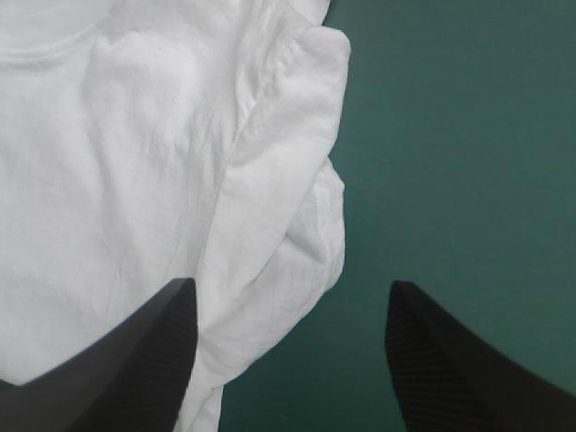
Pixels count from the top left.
Prompt: How far is the spot at pixel (557, 134) from the rumpled side hem at (288, 197)?
Response: 16.4 cm.

Prompt: Assess if the spot at pixel (442, 416) is at a larger distance from the camera than the rumpled side hem at (288, 197). Write 1 for yes and 0 for no.
Response: 0

Prompt: Using depth, how far is the spot at pixel (248, 141) from the spot at pixel (41, 113)?
Response: 12.3 cm.

Prompt: Would you say the spot at pixel (248, 141) sits under 53 cm away from the camera? Write 1 for yes and 0 for no.
Response: 1

Prompt: How far is the spot at pixel (198, 414) away from the spot at pixel (279, 367)?
Response: 5.1 cm.

